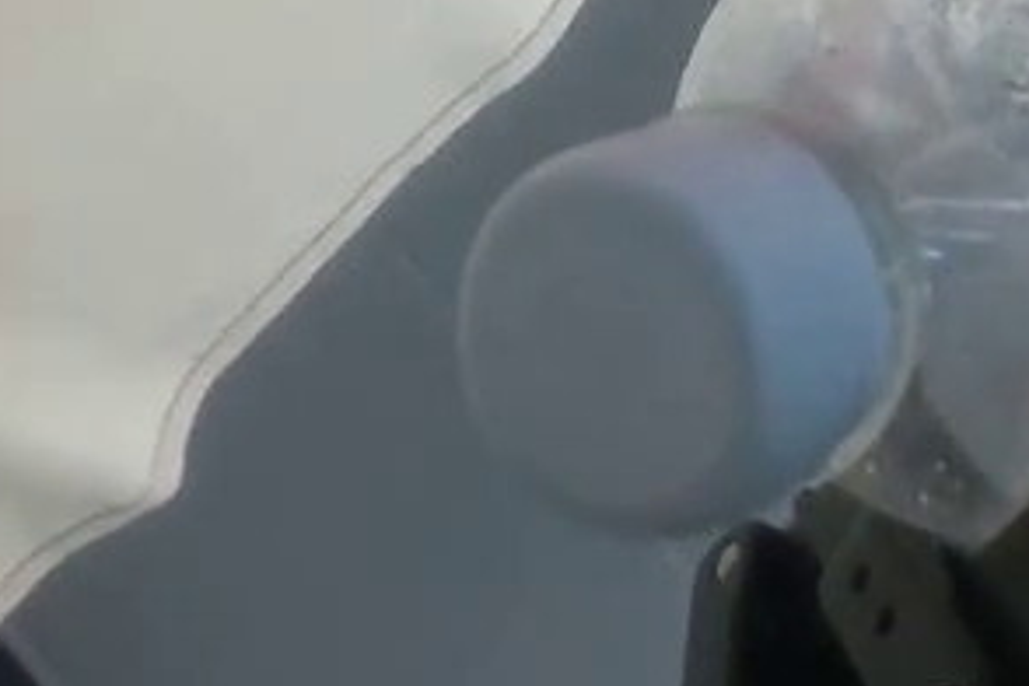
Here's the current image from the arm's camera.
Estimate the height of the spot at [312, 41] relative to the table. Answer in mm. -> Roughly 0 millimetres
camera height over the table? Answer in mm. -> Roughly 300 millimetres
